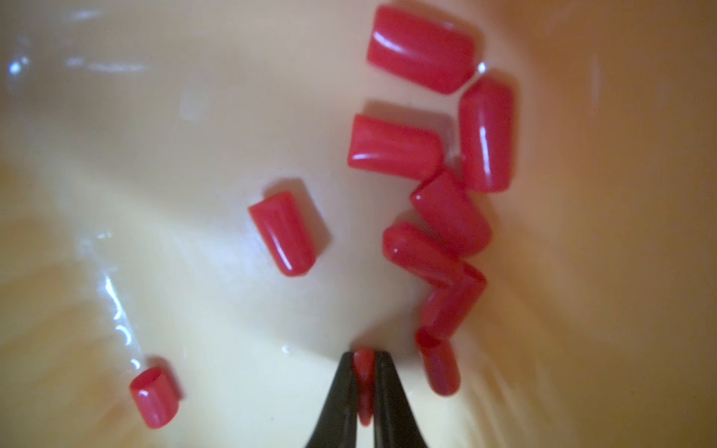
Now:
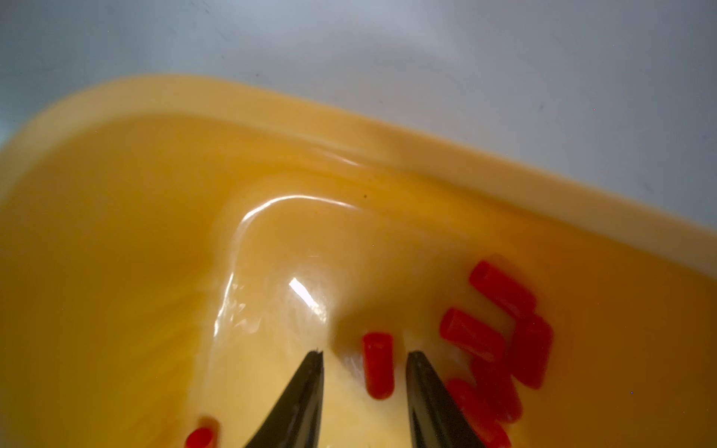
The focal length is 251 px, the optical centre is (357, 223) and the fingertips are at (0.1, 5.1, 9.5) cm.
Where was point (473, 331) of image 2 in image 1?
[392, 142]
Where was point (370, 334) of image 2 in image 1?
[264, 195]
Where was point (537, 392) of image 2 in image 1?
[505, 193]
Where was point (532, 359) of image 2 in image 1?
[492, 151]
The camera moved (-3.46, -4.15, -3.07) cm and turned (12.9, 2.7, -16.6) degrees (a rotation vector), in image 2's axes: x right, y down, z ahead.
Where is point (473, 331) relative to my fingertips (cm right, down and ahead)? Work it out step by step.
Match in image 1: (392, 142)
Lens distortion: small, but non-square pixels can throw off triangulation
Depth ≈ 9.6 cm
Right of the camera ≈ 4.4 cm
Down from the camera ≈ 3.8 cm
Offset = (right, down, depth) − fingertips = (4.4, 3.8, 9.6) − (0.1, 5.1, 9.5) = (4.3, -1.3, 0.1) cm
Between the fingers? maybe
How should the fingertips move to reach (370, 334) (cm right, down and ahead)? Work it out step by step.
Match in image 1: (264, 195)
Lens distortion: small
Without the rotation = (264, 195) rotated by (-12.9, -2.7, 16.6) degrees = (255, 224)
Shift in x = 255 − 370 = -115 px
Pixels from centre = 255 − 357 = -102 px
Depth = (focal length × move right − pixels from centre × move ahead) / shift = (251 × (-3.46) − (-102) × (-3.07)) / (-115) = (-868.46 − 313.14) / (-115) = -1181.6 / (-115) = 10.3 cm
Right of the camera ≈ 0.6 cm
Down from the camera ≈ 4.3 cm
Offset = (right, down, depth) − fingertips = (0.6, 4.3, 10.3) − (0.1, 5.1, 9.5) = (0.5, -0.8, 0.8) cm
Between the fingers? maybe
